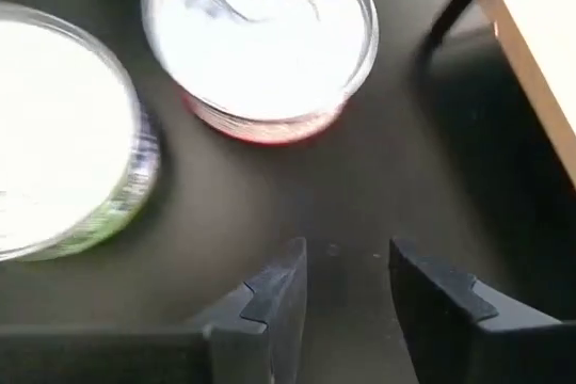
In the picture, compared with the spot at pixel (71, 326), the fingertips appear higher.
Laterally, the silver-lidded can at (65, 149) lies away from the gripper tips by 9.6 centimetres left.
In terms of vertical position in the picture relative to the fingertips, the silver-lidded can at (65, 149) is further up.
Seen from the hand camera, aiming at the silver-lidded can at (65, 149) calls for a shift up.
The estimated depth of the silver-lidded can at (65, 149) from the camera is 11.5 centimetres.
